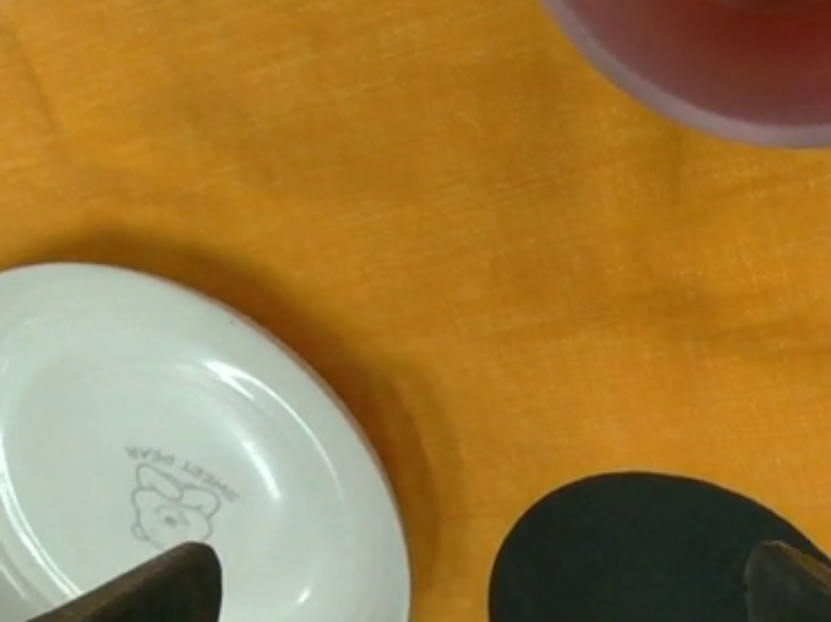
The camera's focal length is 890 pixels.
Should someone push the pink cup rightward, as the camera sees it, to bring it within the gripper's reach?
No.
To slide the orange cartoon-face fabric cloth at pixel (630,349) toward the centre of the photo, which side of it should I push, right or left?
Right.
